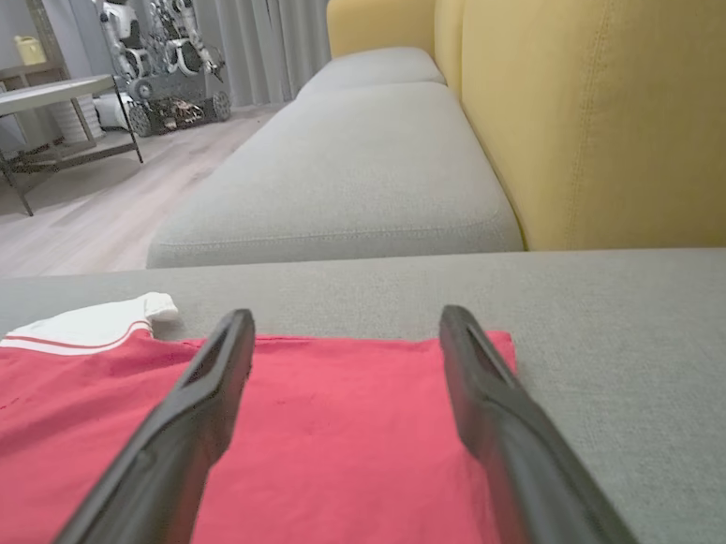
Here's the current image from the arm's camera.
Prompt: Depth order question: does the spot at pixel (421, 1) come after the spot at pixel (569, 497) going away from the camera? Answer yes or no.
Response: Yes.

Prompt: Of the two, the spot at pixel (353, 112) and the spot at pixel (431, 518), which is closest to the camera?
Response: The spot at pixel (431, 518).

Prompt: So how far away from us is the spot at pixel (518, 167) in this picture in m?
Response: Approximately 0.690 m.

Prompt: Any idea how far the spot at pixel (431, 518) is from the spot at pixel (556, 331) in m?
Response: Approximately 0.177 m.

Prompt: distance camera the spot at pixel (556, 331)
Measure in m.
Response: Approximately 0.334 m.

Prompt: How far back from the lens is the spot at pixel (498, 127) in m?
Response: Approximately 0.832 m.

Prompt: need distance the spot at pixel (498, 127) to the spot at pixel (421, 1)
Measure in m.
Response: Approximately 2.060 m.

